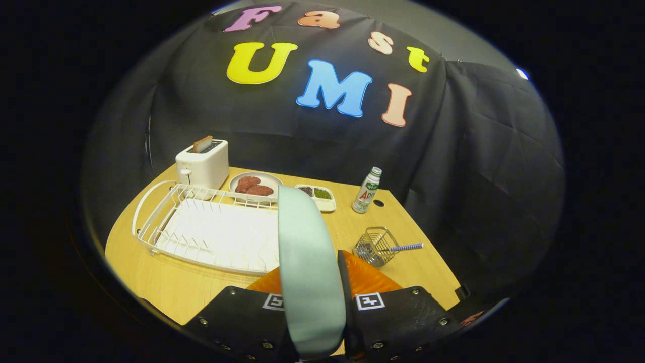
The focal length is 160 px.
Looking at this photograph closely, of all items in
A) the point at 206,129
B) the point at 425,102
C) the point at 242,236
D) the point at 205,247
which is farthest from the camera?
the point at 425,102

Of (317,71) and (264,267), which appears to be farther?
(317,71)

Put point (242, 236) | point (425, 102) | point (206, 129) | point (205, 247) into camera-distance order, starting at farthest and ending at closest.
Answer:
point (425, 102) > point (206, 129) > point (242, 236) > point (205, 247)

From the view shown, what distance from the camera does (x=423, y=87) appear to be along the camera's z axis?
716mm

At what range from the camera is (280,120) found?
26.58 inches

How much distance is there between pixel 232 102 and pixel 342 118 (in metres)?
0.54

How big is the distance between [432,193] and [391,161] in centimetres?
35.2

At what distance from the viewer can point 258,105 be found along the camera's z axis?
610mm

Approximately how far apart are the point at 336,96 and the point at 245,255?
805mm

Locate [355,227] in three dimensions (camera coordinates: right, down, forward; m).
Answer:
(0.091, 0.144, 0.507)

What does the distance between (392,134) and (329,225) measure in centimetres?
70.7

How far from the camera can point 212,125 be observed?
585 millimetres

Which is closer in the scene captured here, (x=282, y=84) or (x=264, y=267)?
(x=264, y=267)

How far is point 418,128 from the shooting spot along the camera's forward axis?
86.2 cm

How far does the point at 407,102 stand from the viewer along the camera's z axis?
76.0 centimetres

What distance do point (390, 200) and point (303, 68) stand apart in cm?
83.3

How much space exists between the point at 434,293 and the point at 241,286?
45.4cm

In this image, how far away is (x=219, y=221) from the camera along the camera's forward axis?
1.264 ft

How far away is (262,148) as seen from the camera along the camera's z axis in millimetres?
721

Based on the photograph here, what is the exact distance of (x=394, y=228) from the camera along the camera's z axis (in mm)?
538

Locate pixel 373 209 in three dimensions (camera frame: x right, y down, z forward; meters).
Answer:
(0.187, 0.100, 0.633)

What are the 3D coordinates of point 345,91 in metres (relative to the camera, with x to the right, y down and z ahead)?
(0.095, -0.541, 0.672)
